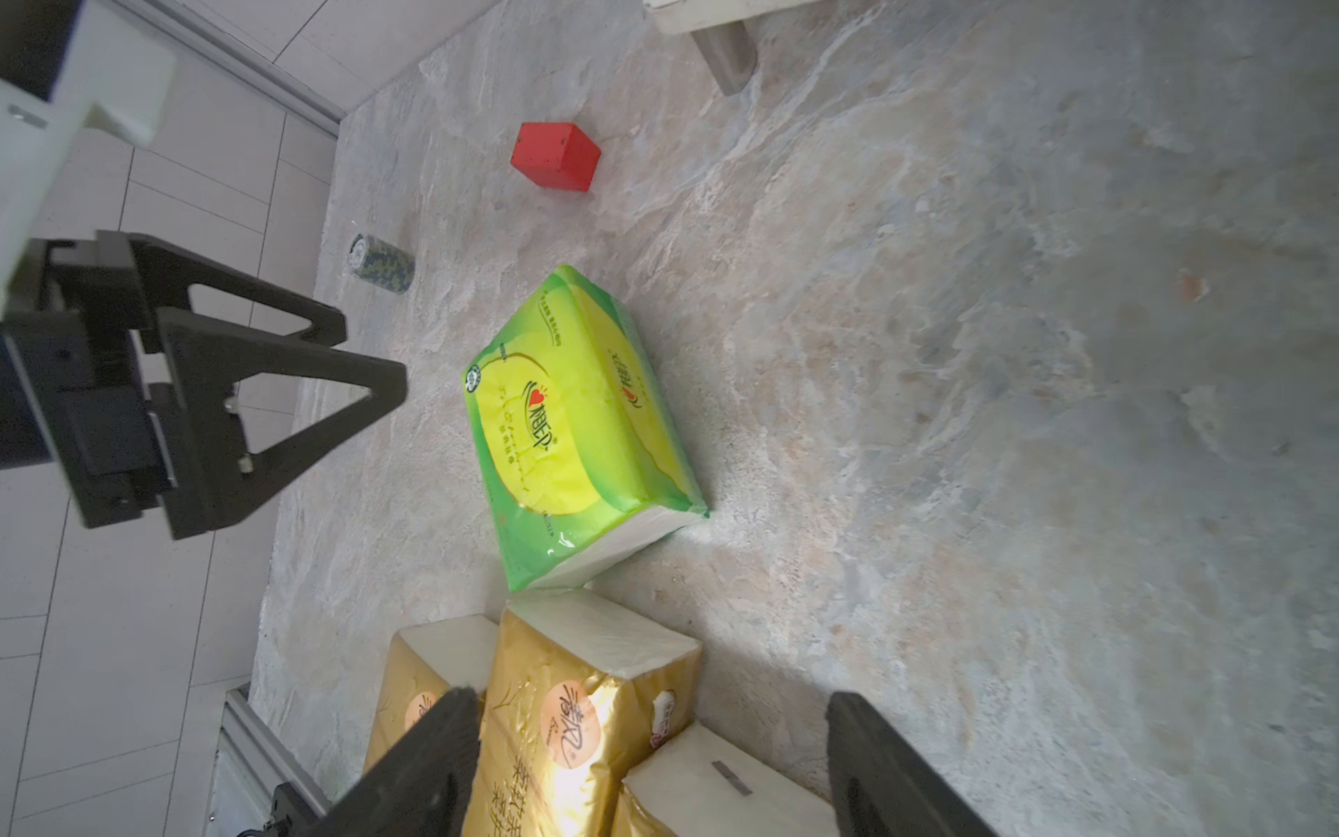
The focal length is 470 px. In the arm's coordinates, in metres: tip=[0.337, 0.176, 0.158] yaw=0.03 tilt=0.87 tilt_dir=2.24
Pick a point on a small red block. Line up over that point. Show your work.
Small red block: pixel (555, 155)
Where the gripper would land: (835, 619)
Offset right in the picture ≈ -0.157 m
Offset up in the picture ≈ 0.274 m
Picture right, in the arm's axes = (cos(yaw), sin(yaw)) = (cos(0.03), sin(0.03)) = (1.000, 0.030)
Picture up, in the arm's axes = (-sin(yaw), cos(yaw)) = (-0.030, 1.000)
Move = offset right × picture right + offset up × picture up = -0.157 × (1.000, 0.030) + 0.274 × (-0.030, 1.000) = (-0.165, 0.269) m
Goal = tip + move = (0.337, 0.176) + (-0.165, 0.269) = (0.172, 0.445) m
Distance to move = √((-0.165)² + 0.269²) = 0.316 m
Lined up already (within 0.02 m)? 0.316 ≥ 0.02, so no
